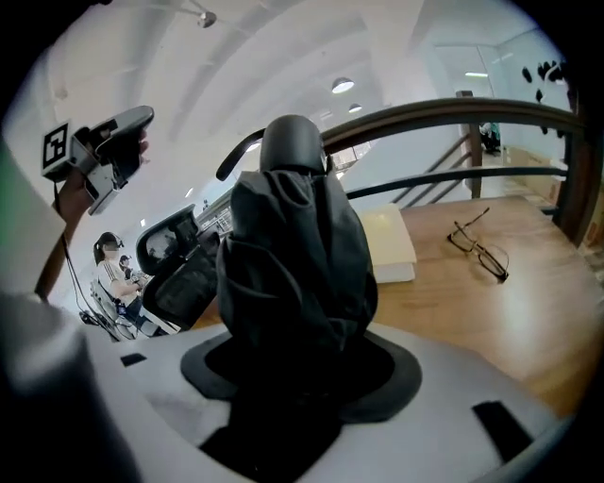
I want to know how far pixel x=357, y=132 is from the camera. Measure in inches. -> Roughly 14.2 inches from the viewpoint.
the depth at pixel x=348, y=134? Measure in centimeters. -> Looks like 37.1 centimeters.
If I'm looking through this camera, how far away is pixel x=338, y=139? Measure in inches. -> About 15.5 inches.
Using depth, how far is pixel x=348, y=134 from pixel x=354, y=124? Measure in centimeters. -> Roughly 3.6 centimeters in a straight line.
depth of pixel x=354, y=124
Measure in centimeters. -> I'd estimate 33.7 centimeters.
